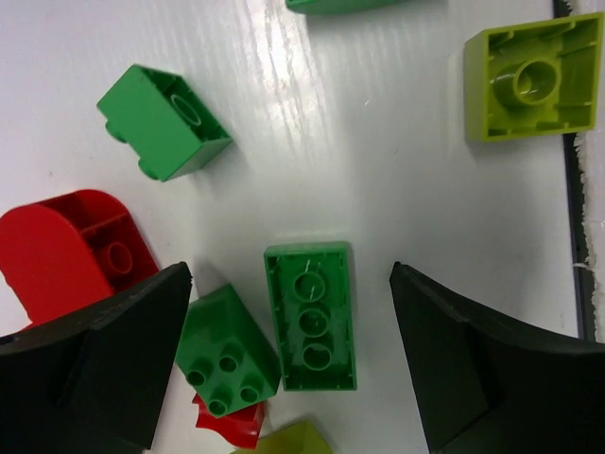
Question: what is distance of the spot at <373, 22> to the camera
(Unit: inches) Number only.
Answer: 5.0

Question: How much distance separates the camera from the spot at <452, 106> (inches)? Number only.
Answer: 5.2

Question: the depth at the spot at <8, 223> (inches)? Number only.
Answer: 5.2

Question: Camera-wise, the spot at <216, 247> or the spot at <142, 98>, which is closer?
Answer: spot at <142, 98>

Question: Between the spot at <261, 331> and the spot at <373, 22>, what's the distance (inches)? Number only.
Answer: 5.2

Question: What is the Euclidean distance between the spot at <151, 58> and the spot at <142, 98> (inches)? Number only.
Answer: 1.4

Question: Which one is more distant from the lens: the spot at <151, 58> or the spot at <261, 331>?
Answer: spot at <261, 331>

